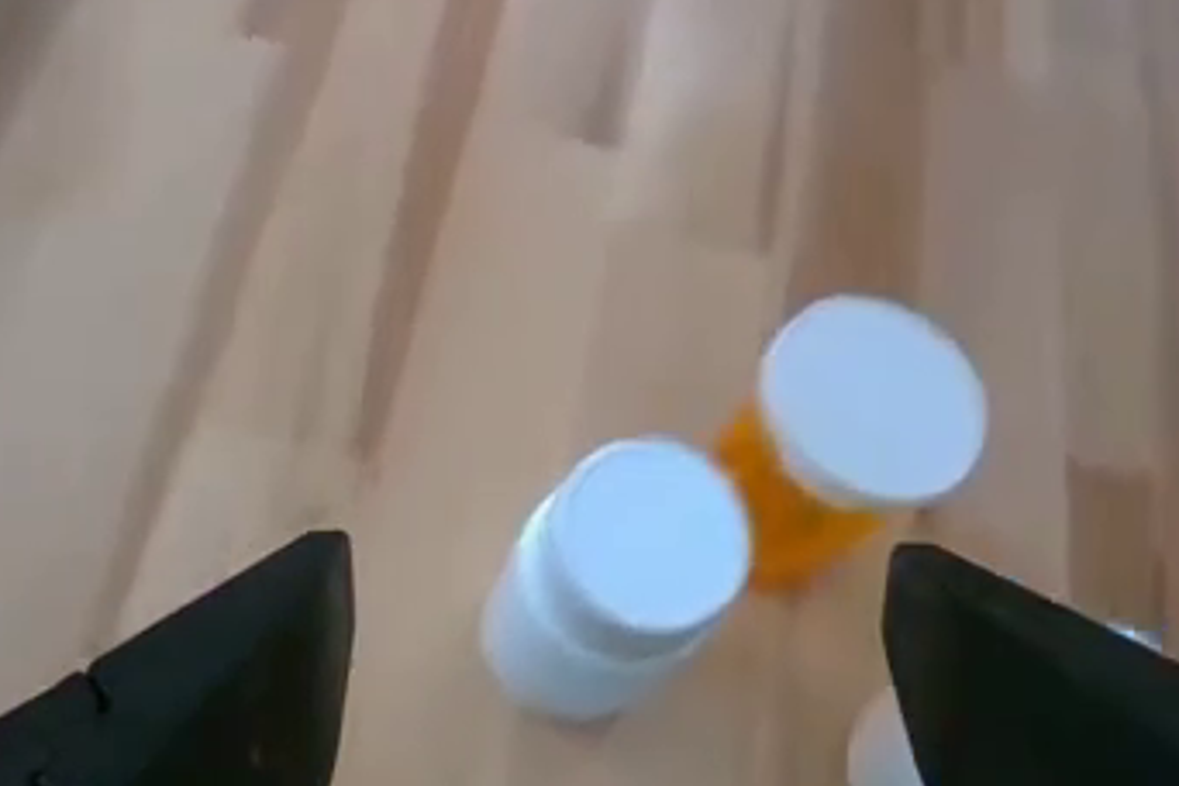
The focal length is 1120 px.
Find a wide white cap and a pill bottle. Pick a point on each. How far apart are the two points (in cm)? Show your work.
Wide white cap: at (646, 532), depth ≈ 19.3 cm
Pill bottle: at (615, 591), depth ≈ 18.8 cm
Gap across the image ≈ 1.1 cm
Depth gap = 19.3 - 18.8 = 0.5 cm
Total distance = √(gap across the image² + depth gap²) = √(1.1² + 0.5²) = 1.2 cm
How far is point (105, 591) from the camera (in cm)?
24.1
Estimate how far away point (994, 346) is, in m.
0.314
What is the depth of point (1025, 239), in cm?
33.4
